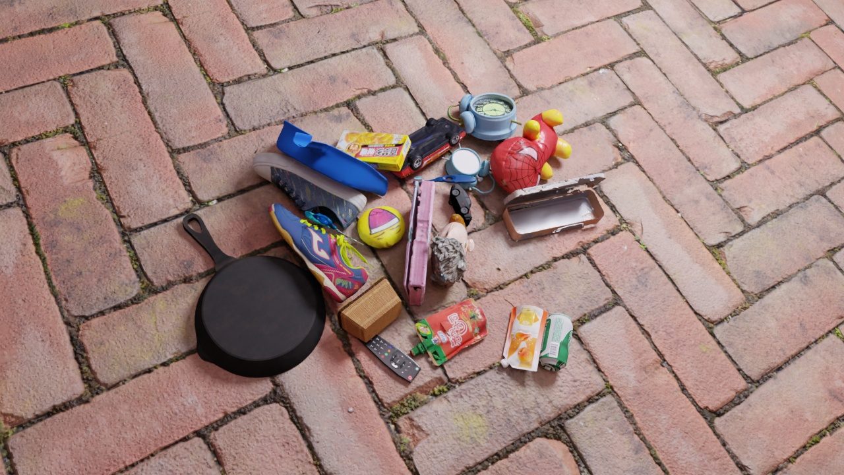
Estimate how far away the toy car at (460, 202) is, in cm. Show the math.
Opposite edges: (451, 187), (471, 219)
True size across the line of sight ~ 7.8 cm
Size in the image = sqrt((471 - 451)**2 + (219 - 187)**2) = 38 px
Focal length ~ 610 px
Distance from the camera = focal length * true size / size in the image = 610 * 7.8 / 38 = 125.2 cm
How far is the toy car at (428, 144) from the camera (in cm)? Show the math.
Opposite edges: (392, 173), (459, 125)
True size across the line of sight ~ 17.5 cm
Size in the image = sqrt((459 - 392)**2 + (173 - 125)**2) = 82 px
Distance from the camera = focal length * true size / size in the image = 610 * 17.5 / 82 = 130.2 cm
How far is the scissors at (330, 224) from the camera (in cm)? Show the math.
Opposite edges: (304, 211), (365, 243)
True size across the line of sight ~ 12.8 cm
Size in the image = sqrt((365 - 304)**2 + (243 - 211)**2) = 69 px
Distance from the camera = focal length * true size / size in the image = 610 * 12.8 / 69 = 113.2 cm
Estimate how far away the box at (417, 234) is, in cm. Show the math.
Opposite edges: (424, 179), (412, 305)
True size across the line of sight ~ 24.2 cm
Size in the image = sqrt((424 - 412)**2 + (305 - 179)**2) = 127 px
Distance from the camera = focal length * true size / size in the image = 610 * 24.2 / 127 = 116.2 cm
